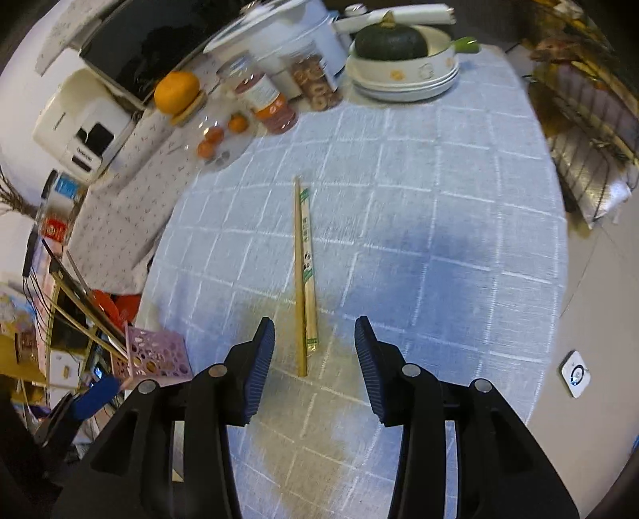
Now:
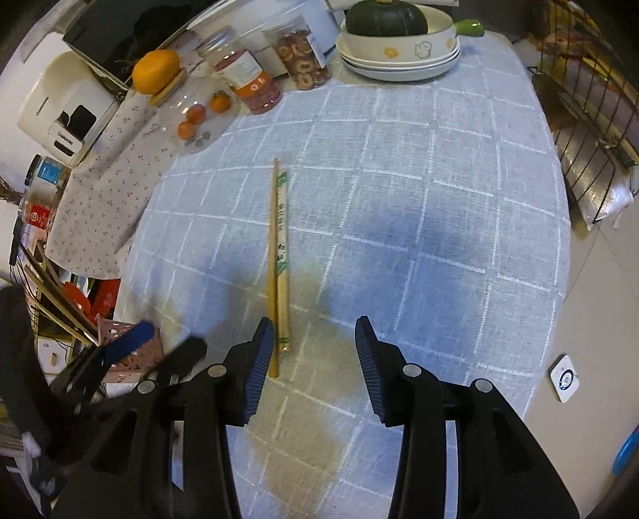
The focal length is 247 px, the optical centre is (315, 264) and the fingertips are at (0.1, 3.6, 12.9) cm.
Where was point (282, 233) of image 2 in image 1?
[307, 244]
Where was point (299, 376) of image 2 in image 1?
[327, 374]
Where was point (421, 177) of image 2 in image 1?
[430, 189]
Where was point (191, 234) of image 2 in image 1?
[217, 247]
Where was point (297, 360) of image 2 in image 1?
[324, 359]
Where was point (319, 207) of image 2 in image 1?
[340, 220]
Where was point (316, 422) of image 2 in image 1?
[343, 418]
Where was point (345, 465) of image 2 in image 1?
[371, 457]
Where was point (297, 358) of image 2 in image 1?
[324, 357]
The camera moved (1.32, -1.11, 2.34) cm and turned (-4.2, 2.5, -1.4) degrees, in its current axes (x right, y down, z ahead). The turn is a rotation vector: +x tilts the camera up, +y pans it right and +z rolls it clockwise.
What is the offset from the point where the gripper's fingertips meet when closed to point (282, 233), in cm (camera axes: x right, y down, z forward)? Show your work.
In image 1: (307, 244)
Lens distortion: small
With the camera's turn undone = (307, 244) rotated by (4.2, -2.5, 1.4) degrees = (297, 225)
Parallax in x = 297 - 282 = 15 px
Pixels from centre = 297 - 315 = -18 px
Depth = (focal length * move right - pixels from centre * move ahead) / parallax = (247 * 1.32 - (-18) * 2.34) / 15 = (326.04 - (-42.12)) / 15 = 368.16 / 15 = 24.5 cm
Right of the camera = (x - centre x) * depth / focal length = (282 - 315) * 24.5 / 247 = -3.3 cm
Down from the camera = (y - centre y) * depth / focal length = (233 - 264) * 24.5 / 247 = -3.1 cm
From the fingertips = (right, down, depth) - fingertips = (-3.3, -3.1, 24.5) - (0.1, 3.6, 12.9) = (-3.4, -6.7, 11.6) cm
If I closed now, would that point be between the fingertips? no
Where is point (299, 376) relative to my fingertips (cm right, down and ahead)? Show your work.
In image 1: (327, 374)
Lens distortion: small
With the camera's turn undone = (327, 374) rotated by (4.2, -2.5, 1.4) degrees = (314, 353)
Parallax in y = 353 - 376 = -23 px
Pixels from centre = 353 - 264 = 89 px
Depth = (focal length * move down - pixels from centre * move ahead) / parallax = (247 * (-1.11) - 89 * 2.34) / (-23) = (-274.17 - 208.26) / (-23) = -482.43 / (-23) = 21.0 cm
Right of the camera ≈ -1.4 cm
Down from the camera ≈ 10.3 cm
From the fingertips = (right, down, depth) - fingertips = (-1.4, 10.3, 21.0) - (0.1, 3.6, 12.9) = (-1.5, 6.7, 8.1) cm
If I closed now, would that point be between the fingertips? no
